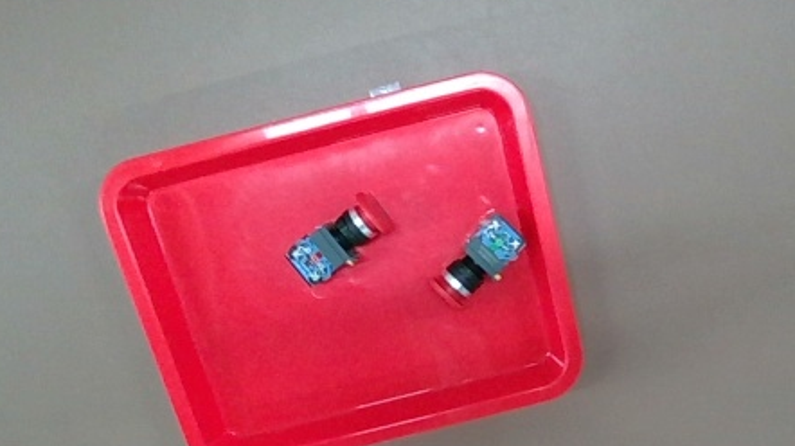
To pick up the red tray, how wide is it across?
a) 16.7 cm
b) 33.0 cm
b) 33.0 cm
